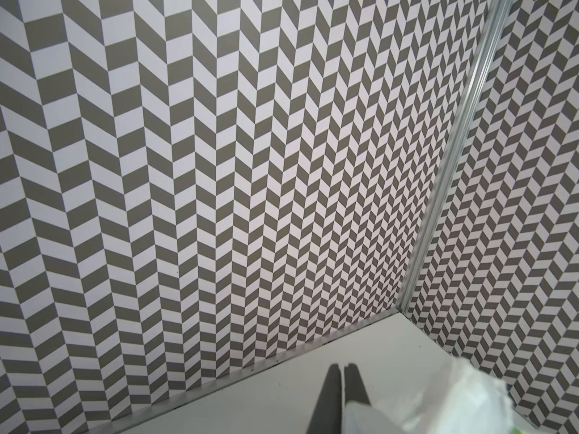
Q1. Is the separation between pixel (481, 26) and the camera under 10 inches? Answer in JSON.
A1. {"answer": false}

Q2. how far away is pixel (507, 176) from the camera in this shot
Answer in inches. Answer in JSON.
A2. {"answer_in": 18.5}

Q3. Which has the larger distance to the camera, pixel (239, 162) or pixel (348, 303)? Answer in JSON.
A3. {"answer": "pixel (348, 303)"}

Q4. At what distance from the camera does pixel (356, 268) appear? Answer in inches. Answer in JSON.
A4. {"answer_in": 22.1}

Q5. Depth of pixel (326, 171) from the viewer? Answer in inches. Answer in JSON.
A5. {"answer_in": 17.1}

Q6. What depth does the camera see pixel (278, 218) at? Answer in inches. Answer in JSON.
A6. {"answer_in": 16.9}

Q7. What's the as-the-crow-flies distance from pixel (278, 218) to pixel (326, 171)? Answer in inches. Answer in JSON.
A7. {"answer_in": 4.6}

